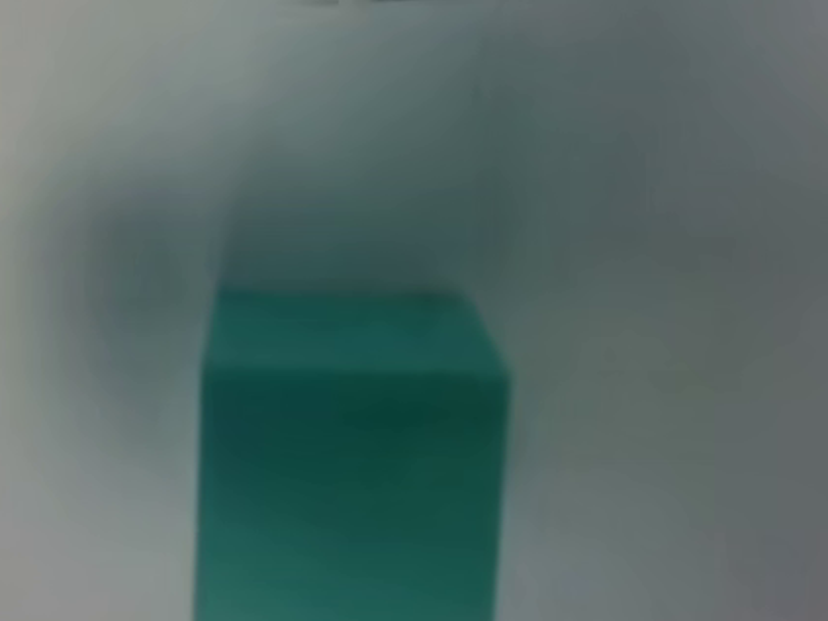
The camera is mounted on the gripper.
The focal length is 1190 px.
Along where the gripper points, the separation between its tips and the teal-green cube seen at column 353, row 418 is 2.7 cm.
